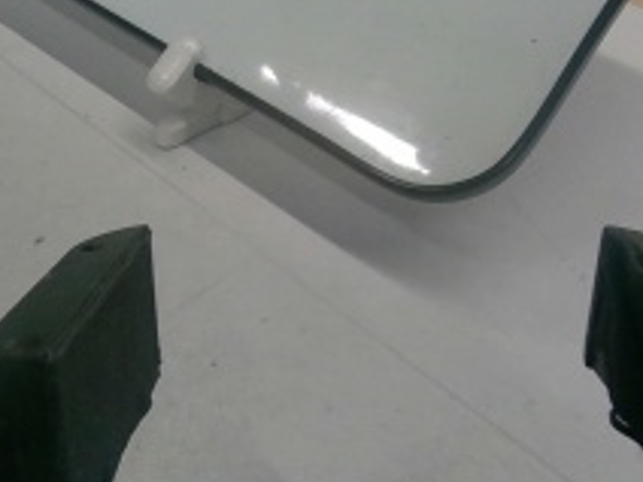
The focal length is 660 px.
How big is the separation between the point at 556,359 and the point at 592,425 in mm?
22

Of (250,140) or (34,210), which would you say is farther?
(250,140)

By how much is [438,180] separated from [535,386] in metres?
0.066

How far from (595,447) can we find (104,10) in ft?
0.738

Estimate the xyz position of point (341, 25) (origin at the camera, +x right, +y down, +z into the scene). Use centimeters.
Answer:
(0.6, -7.0, 21.4)

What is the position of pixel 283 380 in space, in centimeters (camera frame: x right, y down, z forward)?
(-1.0, 3.8, 18.2)

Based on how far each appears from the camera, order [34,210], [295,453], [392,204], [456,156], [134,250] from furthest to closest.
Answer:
1. [392,204]
2. [34,210]
3. [456,156]
4. [295,453]
5. [134,250]

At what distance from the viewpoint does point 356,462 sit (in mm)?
169

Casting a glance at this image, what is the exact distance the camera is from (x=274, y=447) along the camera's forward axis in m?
0.168

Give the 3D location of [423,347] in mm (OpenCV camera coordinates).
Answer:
(30, 31, 196)

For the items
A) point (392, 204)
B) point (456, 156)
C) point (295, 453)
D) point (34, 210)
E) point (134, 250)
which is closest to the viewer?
point (134, 250)

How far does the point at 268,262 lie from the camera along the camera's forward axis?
0.696ft

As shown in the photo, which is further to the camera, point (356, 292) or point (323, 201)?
point (323, 201)

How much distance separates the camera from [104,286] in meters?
0.080

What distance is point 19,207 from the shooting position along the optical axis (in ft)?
0.706

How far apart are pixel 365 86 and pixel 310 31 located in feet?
0.095

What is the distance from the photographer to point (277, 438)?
0.559ft

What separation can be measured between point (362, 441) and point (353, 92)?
0.106 metres

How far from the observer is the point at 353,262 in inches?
8.52

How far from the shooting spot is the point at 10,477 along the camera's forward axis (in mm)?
68

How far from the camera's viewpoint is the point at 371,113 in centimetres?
20.6

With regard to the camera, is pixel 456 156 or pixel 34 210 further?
pixel 34 210

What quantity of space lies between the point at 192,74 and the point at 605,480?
0.178 meters
